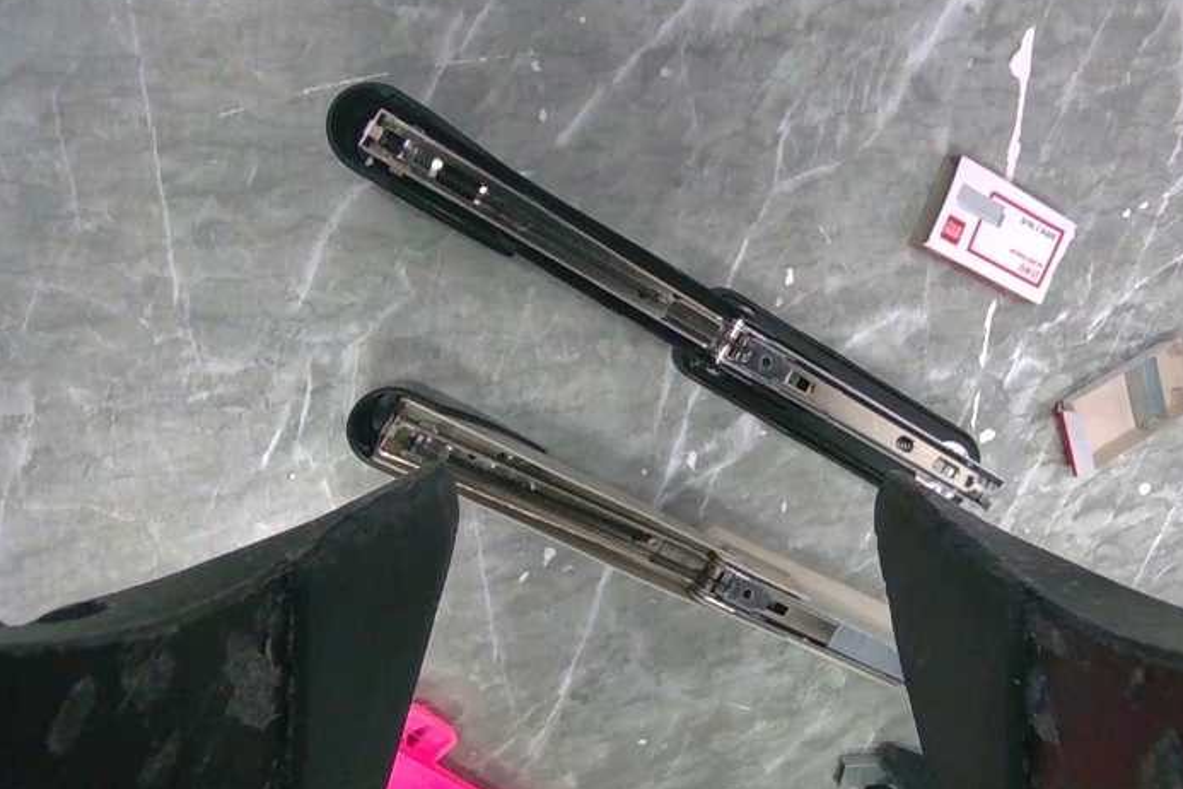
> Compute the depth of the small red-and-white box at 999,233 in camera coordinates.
Close to 30.7 cm.
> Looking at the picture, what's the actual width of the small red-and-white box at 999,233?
About 3.9 cm.
